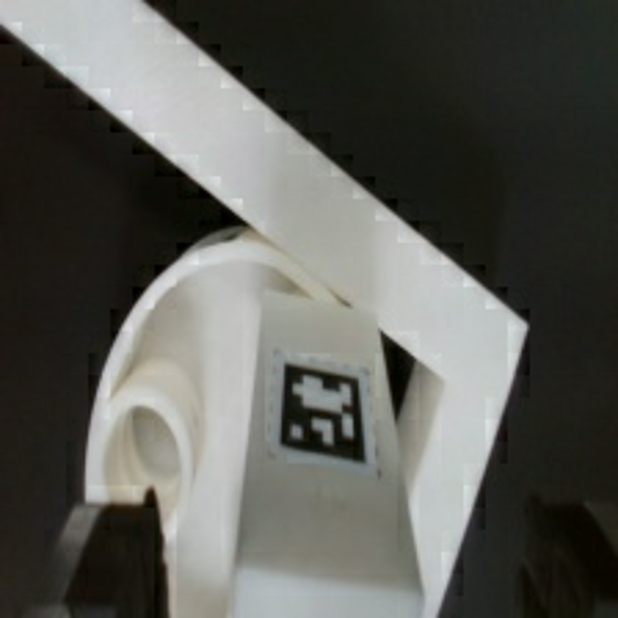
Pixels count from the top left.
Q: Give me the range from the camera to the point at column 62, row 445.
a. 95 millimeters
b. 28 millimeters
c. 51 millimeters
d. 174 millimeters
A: d
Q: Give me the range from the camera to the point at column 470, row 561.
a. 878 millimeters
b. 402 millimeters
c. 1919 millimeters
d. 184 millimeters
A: d
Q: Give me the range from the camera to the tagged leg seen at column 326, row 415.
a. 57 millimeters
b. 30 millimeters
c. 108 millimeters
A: c
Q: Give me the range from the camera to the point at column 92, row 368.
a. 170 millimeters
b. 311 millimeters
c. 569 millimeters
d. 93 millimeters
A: a
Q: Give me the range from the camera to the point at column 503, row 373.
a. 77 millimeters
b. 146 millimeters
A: b
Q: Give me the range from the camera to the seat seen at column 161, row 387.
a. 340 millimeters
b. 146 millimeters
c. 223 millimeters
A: b
